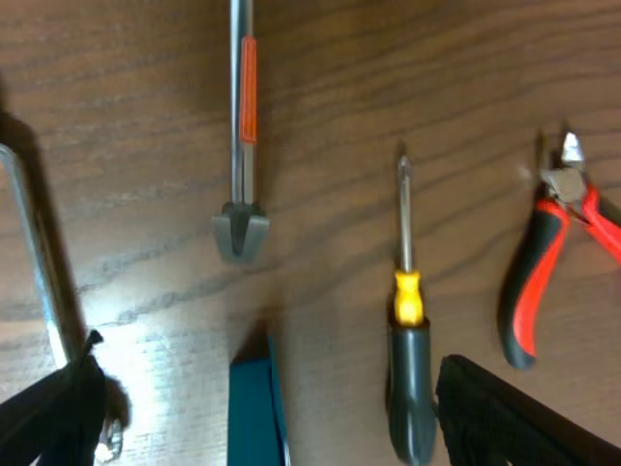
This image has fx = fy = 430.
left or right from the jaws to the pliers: right
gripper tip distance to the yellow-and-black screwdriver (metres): 0.125
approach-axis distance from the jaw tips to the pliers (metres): 0.104
